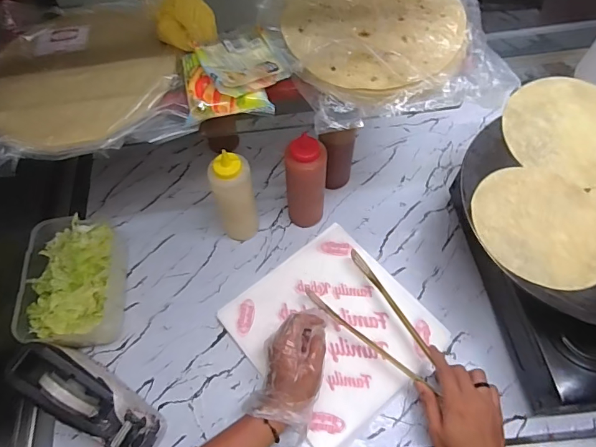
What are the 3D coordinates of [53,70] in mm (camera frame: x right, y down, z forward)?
(-313, -196, 505)

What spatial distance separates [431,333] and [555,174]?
282mm

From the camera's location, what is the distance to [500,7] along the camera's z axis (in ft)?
3.196

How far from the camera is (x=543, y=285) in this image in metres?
0.523

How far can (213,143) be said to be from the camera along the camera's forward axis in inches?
31.81

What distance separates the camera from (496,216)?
56.8 cm

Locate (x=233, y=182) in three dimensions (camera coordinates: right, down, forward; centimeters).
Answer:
(-9.0, -5.8, 57.0)

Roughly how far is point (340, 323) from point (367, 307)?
4.9cm

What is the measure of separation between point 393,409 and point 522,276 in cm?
24.5

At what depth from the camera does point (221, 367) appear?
0.608m

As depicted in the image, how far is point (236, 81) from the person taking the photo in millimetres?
464

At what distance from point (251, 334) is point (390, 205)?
329 millimetres

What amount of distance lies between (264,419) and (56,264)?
379 millimetres

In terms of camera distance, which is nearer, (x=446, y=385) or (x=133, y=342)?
(x=446, y=385)

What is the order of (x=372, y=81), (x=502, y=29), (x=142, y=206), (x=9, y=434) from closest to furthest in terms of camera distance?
(x=372, y=81) < (x=9, y=434) < (x=142, y=206) < (x=502, y=29)

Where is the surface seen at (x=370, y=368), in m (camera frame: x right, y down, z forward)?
(0.102, 0.208, 0.601)

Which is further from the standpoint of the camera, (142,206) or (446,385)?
(142,206)

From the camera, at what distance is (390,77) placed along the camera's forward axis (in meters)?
0.489

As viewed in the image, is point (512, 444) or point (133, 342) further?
point (133, 342)

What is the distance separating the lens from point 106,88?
1.639 feet

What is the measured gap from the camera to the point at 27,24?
0.582 meters

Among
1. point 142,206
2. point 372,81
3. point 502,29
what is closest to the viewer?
point 372,81

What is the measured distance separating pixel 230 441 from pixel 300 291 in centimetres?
24.8
